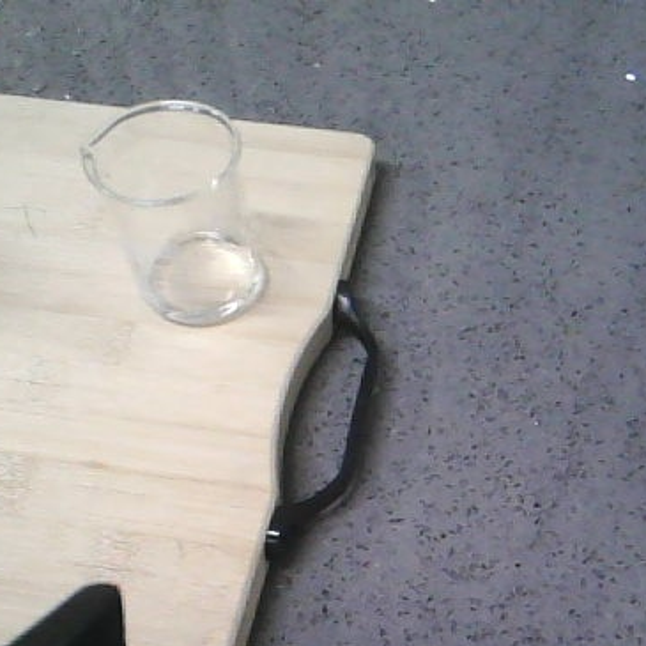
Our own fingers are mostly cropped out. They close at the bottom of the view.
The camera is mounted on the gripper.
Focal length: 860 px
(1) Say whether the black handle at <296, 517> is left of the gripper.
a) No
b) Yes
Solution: b
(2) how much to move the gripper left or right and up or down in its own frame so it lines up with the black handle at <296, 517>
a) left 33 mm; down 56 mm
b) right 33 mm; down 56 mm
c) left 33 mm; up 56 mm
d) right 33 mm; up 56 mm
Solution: a
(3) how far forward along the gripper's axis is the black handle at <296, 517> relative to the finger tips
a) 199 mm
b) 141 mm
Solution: b
